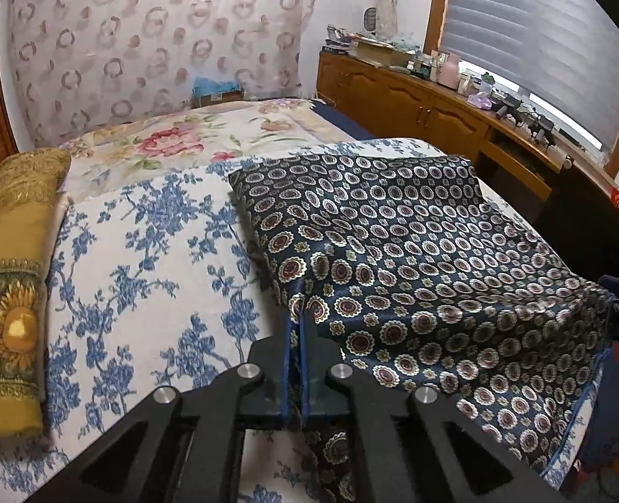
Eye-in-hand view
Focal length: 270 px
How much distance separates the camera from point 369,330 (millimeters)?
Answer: Depth: 152 mm.
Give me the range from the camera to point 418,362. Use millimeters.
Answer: Maybe 152 mm.
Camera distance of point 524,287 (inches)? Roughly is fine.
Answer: Roughly 7 in from the viewpoint.
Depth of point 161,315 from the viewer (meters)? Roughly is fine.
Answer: Its depth is about 0.16 m.
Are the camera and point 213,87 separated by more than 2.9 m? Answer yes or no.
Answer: No
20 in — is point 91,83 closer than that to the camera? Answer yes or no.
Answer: No
